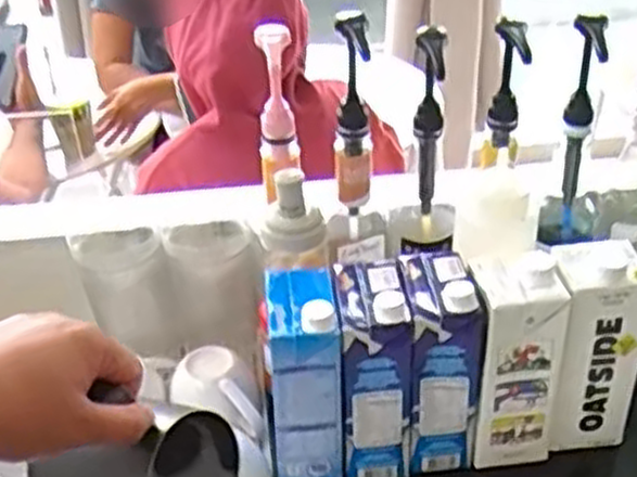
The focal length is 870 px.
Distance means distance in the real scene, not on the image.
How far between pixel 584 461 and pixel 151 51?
1425mm

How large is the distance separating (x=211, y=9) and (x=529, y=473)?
786 millimetres

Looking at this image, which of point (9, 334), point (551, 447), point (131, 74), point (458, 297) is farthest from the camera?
point (131, 74)

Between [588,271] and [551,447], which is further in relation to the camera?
[551,447]

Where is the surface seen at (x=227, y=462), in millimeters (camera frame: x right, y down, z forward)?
(-58, 143, 555)

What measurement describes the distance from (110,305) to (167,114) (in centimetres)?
89.1

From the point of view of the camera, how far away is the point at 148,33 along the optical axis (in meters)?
1.933

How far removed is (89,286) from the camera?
88.4 cm

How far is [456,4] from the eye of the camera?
2.376 metres

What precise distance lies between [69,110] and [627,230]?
108.8cm

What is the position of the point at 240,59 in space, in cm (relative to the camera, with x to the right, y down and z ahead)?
(-10.5, -24.4, 120.1)

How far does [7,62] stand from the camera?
64.78 inches

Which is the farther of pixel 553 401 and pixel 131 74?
pixel 131 74

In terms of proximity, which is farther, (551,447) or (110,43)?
(110,43)

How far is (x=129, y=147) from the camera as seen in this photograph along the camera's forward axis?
5.638 ft

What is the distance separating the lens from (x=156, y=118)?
172.7 cm

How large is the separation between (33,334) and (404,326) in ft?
1.105

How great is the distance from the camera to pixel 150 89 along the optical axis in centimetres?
167.9

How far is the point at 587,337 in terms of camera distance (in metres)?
0.751

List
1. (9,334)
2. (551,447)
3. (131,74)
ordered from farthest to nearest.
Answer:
1. (131,74)
2. (551,447)
3. (9,334)

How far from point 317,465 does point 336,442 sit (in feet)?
0.097

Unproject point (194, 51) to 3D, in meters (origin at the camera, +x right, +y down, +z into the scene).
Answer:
(-0.173, -0.263, 1.251)

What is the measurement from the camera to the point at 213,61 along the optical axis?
1.197m
